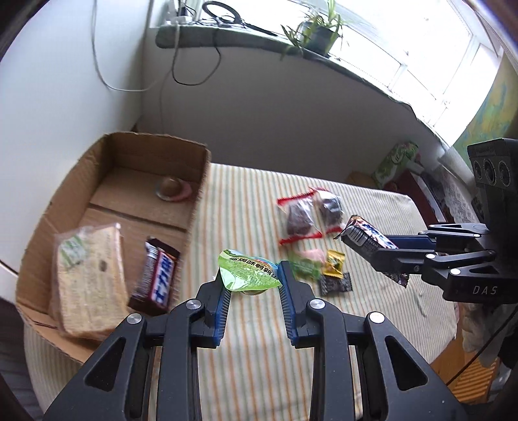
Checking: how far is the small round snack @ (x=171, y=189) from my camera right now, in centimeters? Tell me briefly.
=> The small round snack @ (x=171, y=189) lies at roughly 23.7 cm from the camera.
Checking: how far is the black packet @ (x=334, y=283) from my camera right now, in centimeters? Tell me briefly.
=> The black packet @ (x=334, y=283) lies at roughly 23.4 cm from the camera.
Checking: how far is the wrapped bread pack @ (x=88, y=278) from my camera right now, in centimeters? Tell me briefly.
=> The wrapped bread pack @ (x=88, y=278) lies at roughly 12.7 cm from the camera.
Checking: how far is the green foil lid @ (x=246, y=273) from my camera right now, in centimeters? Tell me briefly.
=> The green foil lid @ (x=246, y=273) lies at roughly 9.6 cm from the camera.
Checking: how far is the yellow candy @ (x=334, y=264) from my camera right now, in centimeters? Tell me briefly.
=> The yellow candy @ (x=334, y=264) lies at roughly 24.9 cm from the camera.
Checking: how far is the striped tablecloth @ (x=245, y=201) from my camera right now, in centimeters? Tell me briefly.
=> The striped tablecloth @ (x=245, y=201) lies at roughly 28.1 cm from the camera.
